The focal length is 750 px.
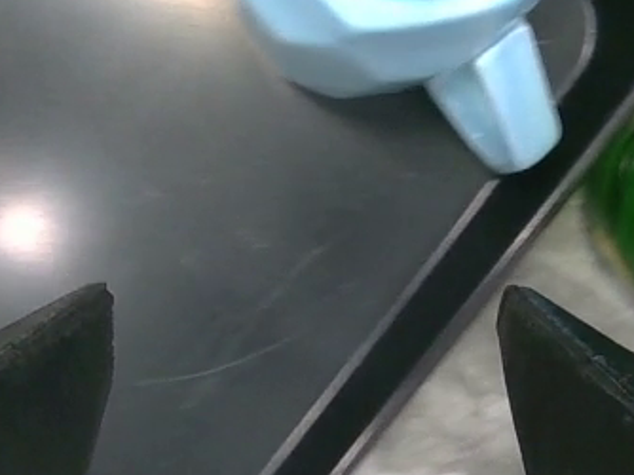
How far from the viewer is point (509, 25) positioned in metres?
0.154

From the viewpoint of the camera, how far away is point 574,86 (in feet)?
0.803

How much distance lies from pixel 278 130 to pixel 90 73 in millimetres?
63

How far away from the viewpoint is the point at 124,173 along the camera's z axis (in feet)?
0.805

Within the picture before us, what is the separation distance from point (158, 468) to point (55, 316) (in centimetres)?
15.6

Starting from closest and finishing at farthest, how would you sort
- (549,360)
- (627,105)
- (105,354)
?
(549,360)
(105,354)
(627,105)

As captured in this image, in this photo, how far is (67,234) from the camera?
248mm

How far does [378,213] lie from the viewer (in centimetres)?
25.1

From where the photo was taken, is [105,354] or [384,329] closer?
[105,354]

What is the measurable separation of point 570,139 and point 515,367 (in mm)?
121

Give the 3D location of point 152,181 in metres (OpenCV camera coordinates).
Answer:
(-0.054, -0.019, 0.246)

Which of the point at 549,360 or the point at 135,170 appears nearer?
the point at 549,360

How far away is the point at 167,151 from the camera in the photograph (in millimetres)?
245

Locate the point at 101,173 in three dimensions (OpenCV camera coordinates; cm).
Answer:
(-7.1, -2.1, 24.5)

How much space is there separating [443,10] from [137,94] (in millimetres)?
134

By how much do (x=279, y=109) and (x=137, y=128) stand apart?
47 millimetres

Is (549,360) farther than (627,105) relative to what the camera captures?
No

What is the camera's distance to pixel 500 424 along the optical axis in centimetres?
26.8

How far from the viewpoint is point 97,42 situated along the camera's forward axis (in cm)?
23.8

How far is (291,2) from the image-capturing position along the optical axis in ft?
0.486

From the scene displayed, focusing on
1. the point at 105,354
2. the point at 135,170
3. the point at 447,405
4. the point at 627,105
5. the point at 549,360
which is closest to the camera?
the point at 549,360

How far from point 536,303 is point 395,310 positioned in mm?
129

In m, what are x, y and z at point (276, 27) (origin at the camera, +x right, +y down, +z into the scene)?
(-0.009, -0.047, 0.164)
